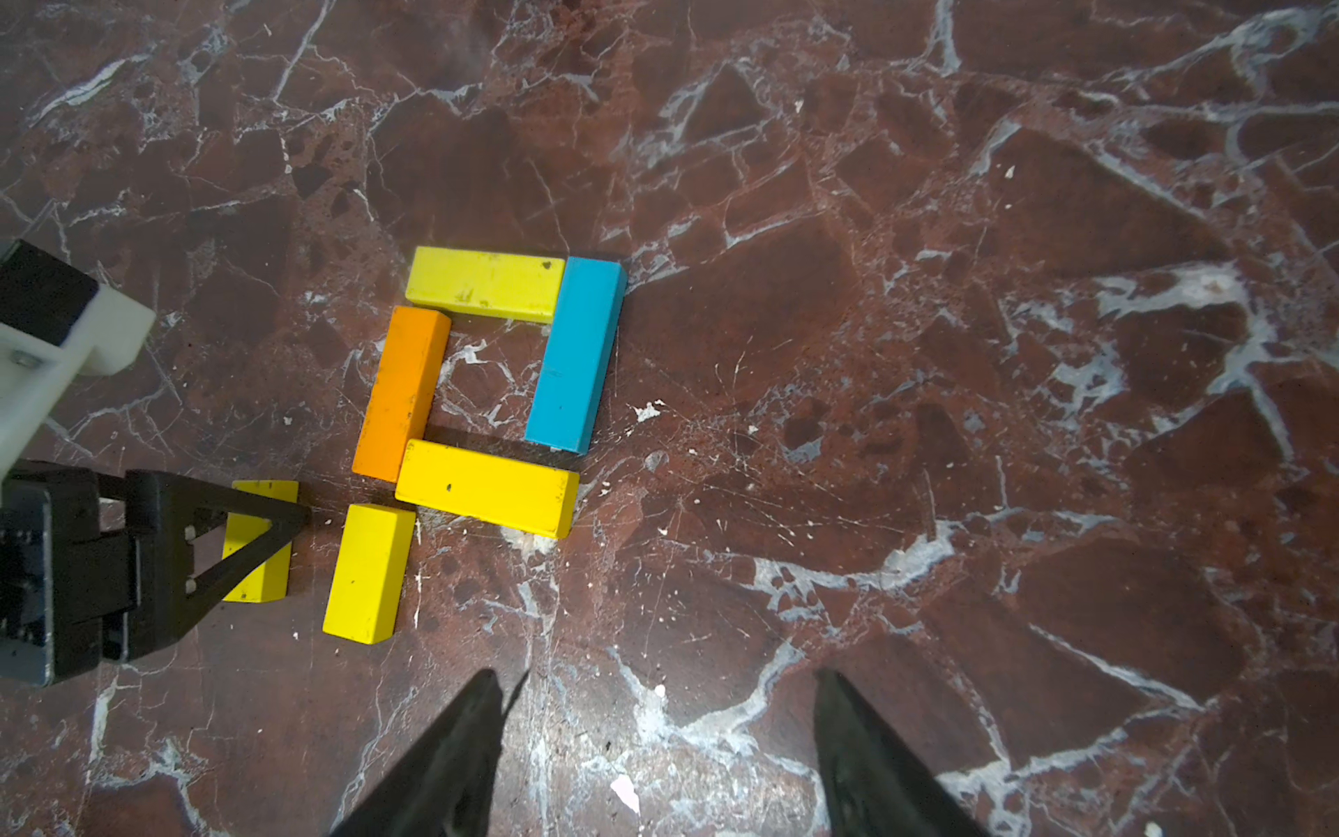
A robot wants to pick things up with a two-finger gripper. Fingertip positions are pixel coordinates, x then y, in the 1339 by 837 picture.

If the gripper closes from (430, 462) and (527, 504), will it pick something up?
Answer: No

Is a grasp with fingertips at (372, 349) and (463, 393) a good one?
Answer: Yes

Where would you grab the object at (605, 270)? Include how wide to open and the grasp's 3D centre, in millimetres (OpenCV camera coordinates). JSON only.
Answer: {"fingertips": [[527, 389], [621, 407]], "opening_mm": 52, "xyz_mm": [-41, -10, 241]}

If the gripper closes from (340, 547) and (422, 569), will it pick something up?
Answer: Yes

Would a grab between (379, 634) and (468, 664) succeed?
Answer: No

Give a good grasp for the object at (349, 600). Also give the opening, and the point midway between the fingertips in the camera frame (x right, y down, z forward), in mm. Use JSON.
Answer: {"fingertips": [[329, 556], [428, 586]], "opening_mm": 63, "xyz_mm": [-145, 74, 249]}

